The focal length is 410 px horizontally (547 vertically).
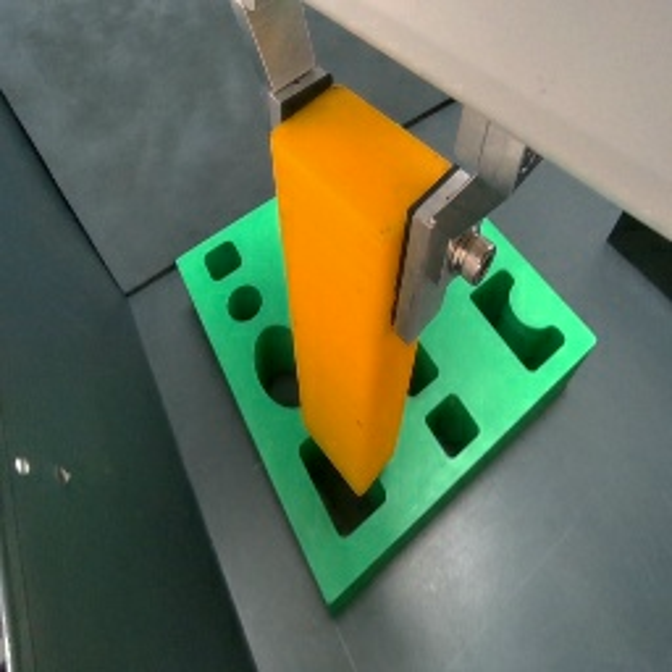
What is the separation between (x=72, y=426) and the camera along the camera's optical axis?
0.222 metres

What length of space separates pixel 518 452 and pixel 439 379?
0.085 metres

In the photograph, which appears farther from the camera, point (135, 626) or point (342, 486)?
point (342, 486)

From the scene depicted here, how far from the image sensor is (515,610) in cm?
26.5

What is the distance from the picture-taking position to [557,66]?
0.199ft

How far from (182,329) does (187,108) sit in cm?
15.5

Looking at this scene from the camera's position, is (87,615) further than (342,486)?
No

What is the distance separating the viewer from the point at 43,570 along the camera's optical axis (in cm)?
16.1

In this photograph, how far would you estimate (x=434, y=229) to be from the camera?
101 millimetres

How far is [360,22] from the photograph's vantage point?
85mm

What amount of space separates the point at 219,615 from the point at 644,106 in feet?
0.903

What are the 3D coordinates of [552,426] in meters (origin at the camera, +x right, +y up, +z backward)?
(0.174, -0.051, -0.316)

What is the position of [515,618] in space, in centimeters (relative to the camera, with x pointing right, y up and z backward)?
(12.1, -13.5, -26.3)

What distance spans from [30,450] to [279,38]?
0.569 ft

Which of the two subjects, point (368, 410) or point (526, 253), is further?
point (526, 253)

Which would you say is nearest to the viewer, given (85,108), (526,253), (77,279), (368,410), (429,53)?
(429,53)

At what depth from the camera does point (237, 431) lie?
1.062ft

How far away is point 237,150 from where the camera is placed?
0.401m

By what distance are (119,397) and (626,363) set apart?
1.295 ft

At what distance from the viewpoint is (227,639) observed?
24.9cm

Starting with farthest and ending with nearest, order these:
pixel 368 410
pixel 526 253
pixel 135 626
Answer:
pixel 526 253 → pixel 135 626 → pixel 368 410

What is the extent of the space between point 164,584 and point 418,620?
0.158 metres

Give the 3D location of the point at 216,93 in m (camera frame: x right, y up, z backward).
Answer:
(-0.106, 0.175, -0.387)
